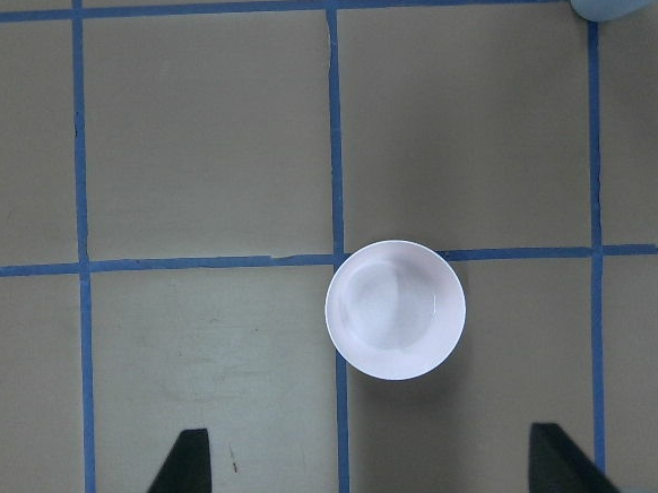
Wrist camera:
Q: From the camera, how far is point x=511, y=338?
a) 791 millimetres b) 1268 millimetres c) 493 millimetres d) 2035 millimetres
A: c
Q: What's the depth of point x=496, y=364 in this frame?
a) 493 millimetres b) 255 millimetres
A: a
Q: Distance from point x=511, y=338 to point x=44, y=183?
a) 1357 millimetres b) 794 millimetres c) 465 millimetres d) 2320 millimetres
A: c
Q: Estimate the true distance between point x=642, y=58 and point x=656, y=296.
a) 224 millimetres b) 120 millimetres
A: a
Q: Find the depth of point x=111, y=25.
a) 495 millimetres b) 317 millimetres c) 773 millimetres d) 203 millimetres
A: a
Q: At what distance from the camera does point x=656, y=296 appear?
a) 492 millimetres b) 275 millimetres
A: a
